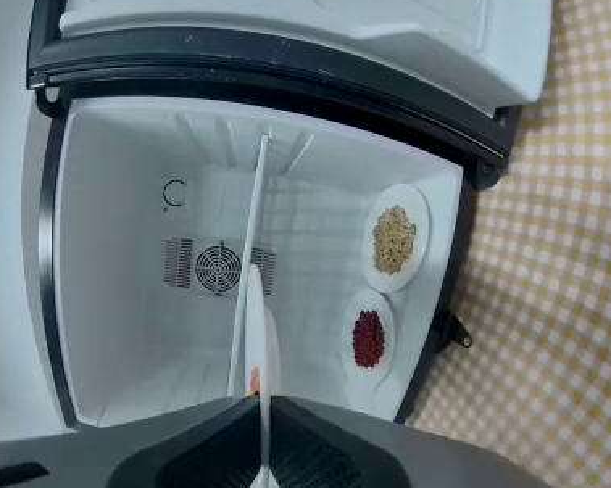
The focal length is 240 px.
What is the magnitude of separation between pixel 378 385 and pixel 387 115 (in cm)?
32.6

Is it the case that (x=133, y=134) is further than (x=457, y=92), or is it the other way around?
(x=133, y=134)

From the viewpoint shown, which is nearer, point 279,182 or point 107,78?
point 107,78

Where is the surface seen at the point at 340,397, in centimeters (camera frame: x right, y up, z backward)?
(6.7, -25.5, -36.2)

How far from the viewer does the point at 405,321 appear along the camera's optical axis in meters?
0.295

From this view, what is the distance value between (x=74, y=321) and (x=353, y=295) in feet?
1.344

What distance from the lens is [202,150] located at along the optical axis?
0.299m

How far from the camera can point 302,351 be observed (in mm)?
448

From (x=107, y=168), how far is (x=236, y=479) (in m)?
0.319

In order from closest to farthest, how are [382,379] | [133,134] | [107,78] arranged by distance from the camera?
[107,78], [133,134], [382,379]

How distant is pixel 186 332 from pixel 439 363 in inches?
16.59

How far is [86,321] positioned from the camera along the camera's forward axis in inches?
8.14

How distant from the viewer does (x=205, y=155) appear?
320 mm

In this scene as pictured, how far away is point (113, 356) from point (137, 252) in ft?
0.540

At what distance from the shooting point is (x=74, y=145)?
173mm

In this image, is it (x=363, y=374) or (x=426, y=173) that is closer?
(x=426, y=173)

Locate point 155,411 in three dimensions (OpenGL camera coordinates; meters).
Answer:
(-0.194, -0.218, -0.235)

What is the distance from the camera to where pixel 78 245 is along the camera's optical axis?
19.4 cm

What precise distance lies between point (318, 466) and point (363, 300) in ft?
1.113

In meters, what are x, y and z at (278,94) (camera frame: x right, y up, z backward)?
(-0.021, 0.134, -0.204)

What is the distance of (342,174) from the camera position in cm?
34.7

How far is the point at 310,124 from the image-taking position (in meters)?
0.218

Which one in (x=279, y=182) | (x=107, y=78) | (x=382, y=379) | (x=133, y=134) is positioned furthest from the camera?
(x=279, y=182)
